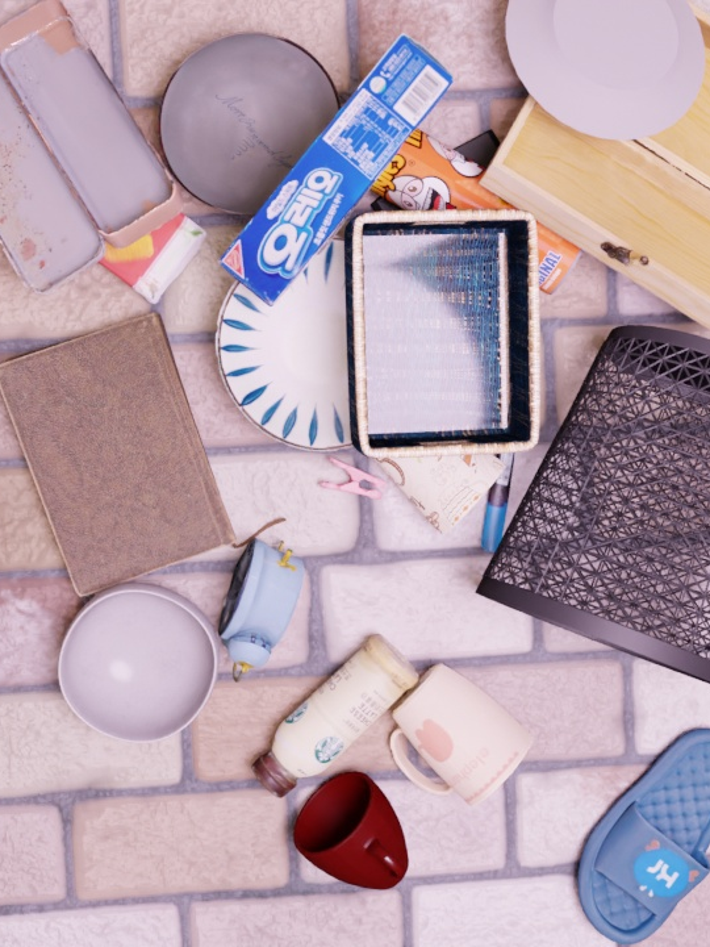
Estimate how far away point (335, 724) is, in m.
1.02
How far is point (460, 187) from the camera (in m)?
0.98
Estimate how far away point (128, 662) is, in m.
1.00
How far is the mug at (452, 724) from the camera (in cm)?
105.6
